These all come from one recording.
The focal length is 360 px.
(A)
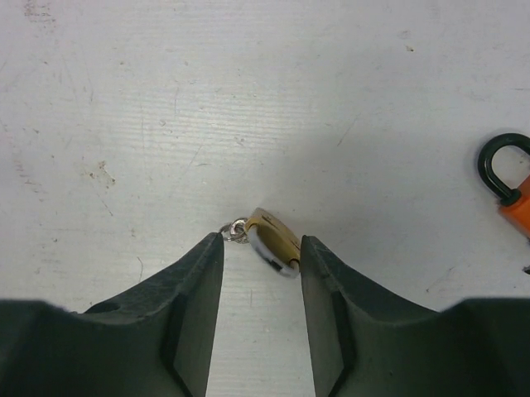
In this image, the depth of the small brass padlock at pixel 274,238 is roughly 19.5 cm.
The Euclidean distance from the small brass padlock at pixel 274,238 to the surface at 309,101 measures 7.8 cm.
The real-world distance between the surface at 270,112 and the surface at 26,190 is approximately 15.4 cm.
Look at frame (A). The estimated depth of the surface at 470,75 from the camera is 19.0 cm.
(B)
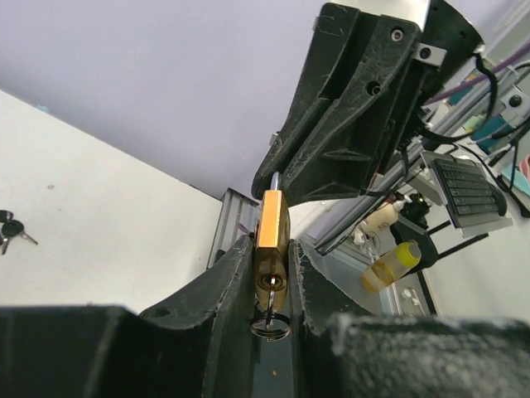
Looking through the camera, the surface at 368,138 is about 20.4 cm away.
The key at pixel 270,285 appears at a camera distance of 12.2 cm.
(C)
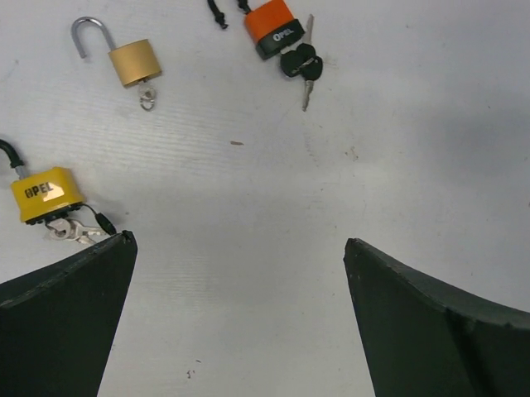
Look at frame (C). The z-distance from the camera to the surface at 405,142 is 40.5 cm.
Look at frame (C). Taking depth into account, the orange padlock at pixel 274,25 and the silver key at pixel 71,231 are 26.4 cm apart.
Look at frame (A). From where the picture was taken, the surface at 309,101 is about 19.7 cm away.
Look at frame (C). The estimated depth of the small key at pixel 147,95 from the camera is 32.5 cm.
